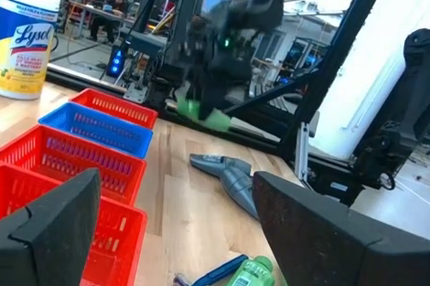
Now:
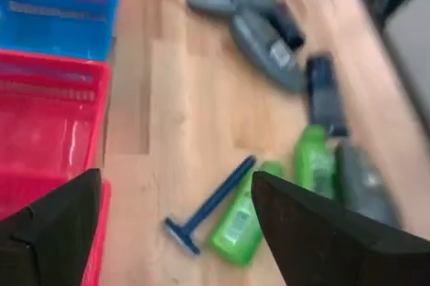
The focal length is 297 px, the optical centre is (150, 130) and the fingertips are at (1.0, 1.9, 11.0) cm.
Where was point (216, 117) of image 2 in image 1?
[212, 225]
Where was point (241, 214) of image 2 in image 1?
[242, 280]
